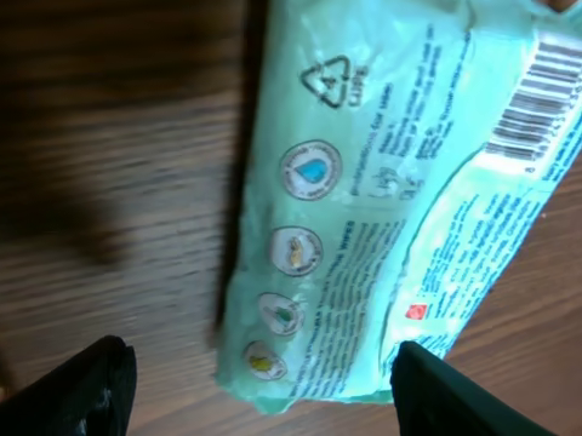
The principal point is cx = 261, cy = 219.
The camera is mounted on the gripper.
> What would the coordinates of the recycling triangle be in the camera's reference frame (x right, y forward, z up), in centimeters?
[1.2, 7.4, 2.7]
> What translation, in centimeters, carries the fingertip point onto the teal packet? Express it along the camera axes: x right, y forward, z up.
[3.6, -1.7, 5.8]
